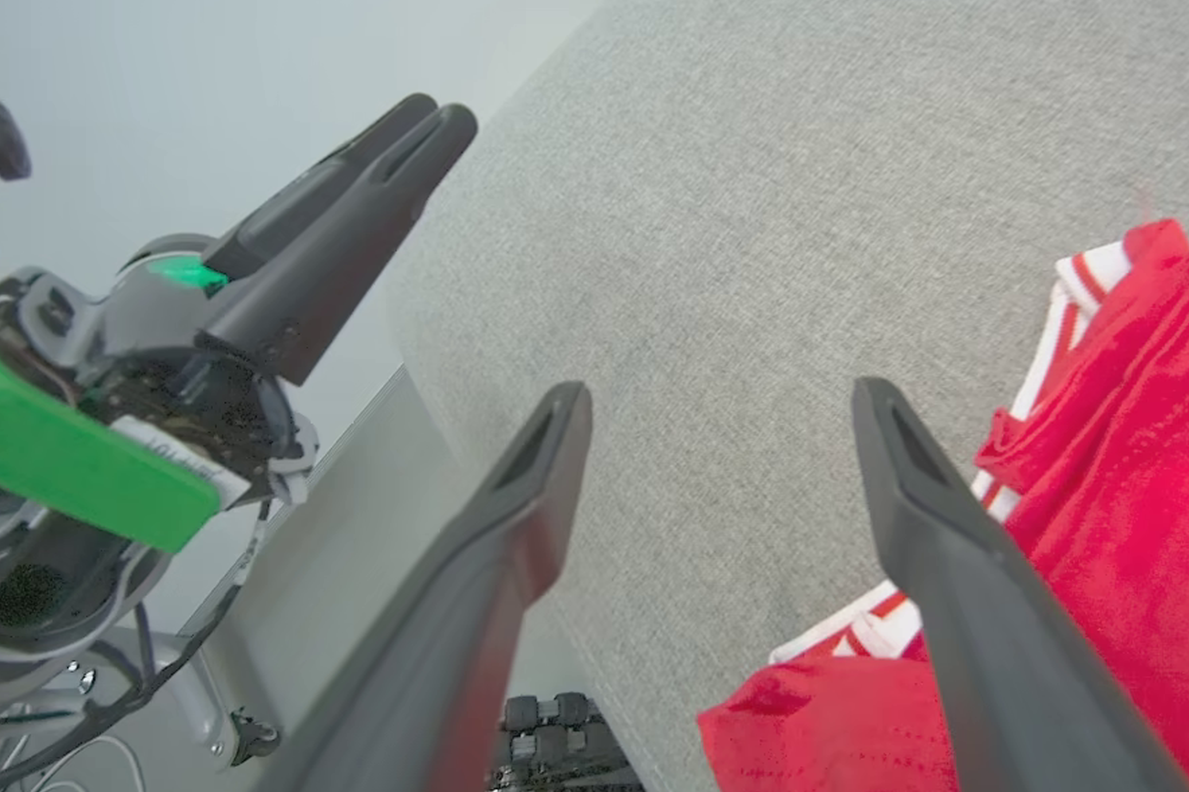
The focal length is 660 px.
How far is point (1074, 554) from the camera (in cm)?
13.8
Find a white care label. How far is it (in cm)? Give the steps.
Location: (163, 444)
Edges: (125, 415), (238, 498)
Apparent span = sqrt((238 - 125)^2 + (498 - 415)^2) = 140 px
True span: about 3.1 cm
Depth = focal length * true span / apparent span = 660 * 3.1 / 140 = 14.6 cm
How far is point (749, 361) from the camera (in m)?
0.246
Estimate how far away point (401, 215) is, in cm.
17.2
